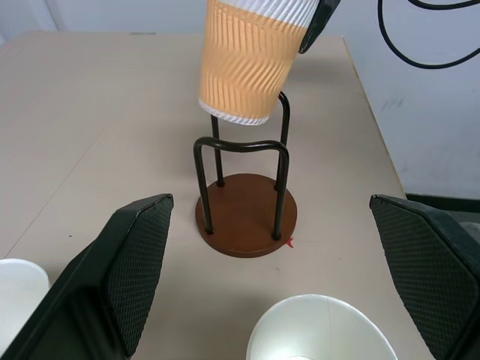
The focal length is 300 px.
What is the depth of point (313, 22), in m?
0.197
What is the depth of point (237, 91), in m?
0.202
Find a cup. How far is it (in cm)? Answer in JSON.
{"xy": [253, 37], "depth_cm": 17.8}
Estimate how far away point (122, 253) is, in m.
0.064
